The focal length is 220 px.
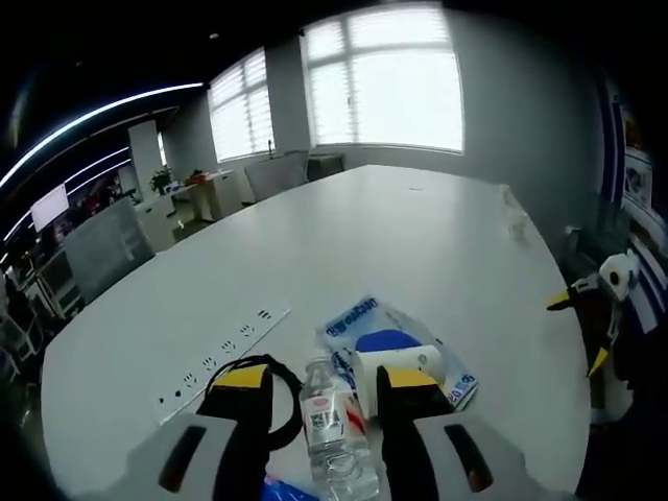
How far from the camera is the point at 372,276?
0.419 meters

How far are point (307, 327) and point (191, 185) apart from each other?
2.989m

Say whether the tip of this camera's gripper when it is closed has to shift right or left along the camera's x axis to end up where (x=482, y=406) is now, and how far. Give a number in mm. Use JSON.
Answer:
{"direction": "right", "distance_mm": 189}

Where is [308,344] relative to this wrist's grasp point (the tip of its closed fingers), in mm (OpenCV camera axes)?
(-28, 64, 174)

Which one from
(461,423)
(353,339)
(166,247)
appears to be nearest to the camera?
(461,423)

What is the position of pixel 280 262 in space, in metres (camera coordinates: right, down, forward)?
(-0.112, -0.005, 0.492)

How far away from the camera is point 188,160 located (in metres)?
4.085

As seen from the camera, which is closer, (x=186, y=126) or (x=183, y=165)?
(x=186, y=126)

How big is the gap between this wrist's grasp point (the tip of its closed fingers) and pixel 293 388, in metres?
0.152

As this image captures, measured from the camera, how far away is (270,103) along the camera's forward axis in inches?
89.53

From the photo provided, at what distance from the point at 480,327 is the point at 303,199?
2.651ft

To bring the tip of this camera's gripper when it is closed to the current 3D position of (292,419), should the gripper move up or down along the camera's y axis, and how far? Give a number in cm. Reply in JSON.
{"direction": "down", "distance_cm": 11.7}

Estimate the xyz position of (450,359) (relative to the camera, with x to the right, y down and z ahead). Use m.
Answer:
(0.153, 0.120, 0.230)

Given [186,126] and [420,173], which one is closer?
[420,173]

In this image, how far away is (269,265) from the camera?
483 millimetres

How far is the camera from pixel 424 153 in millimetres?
1740

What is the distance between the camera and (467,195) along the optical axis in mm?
868

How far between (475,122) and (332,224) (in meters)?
1.789

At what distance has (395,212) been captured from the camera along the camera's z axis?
0.697 metres

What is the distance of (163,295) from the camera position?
41.7 cm

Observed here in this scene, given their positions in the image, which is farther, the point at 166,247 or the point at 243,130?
the point at 243,130

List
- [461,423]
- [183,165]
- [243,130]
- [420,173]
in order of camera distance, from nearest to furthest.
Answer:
[461,423], [420,173], [243,130], [183,165]

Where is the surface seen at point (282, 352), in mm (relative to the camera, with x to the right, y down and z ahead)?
(-67, 124, 290)

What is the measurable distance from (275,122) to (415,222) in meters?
2.677

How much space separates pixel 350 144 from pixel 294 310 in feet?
7.351

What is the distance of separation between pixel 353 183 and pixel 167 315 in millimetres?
1025

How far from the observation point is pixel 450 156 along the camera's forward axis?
5.239 ft
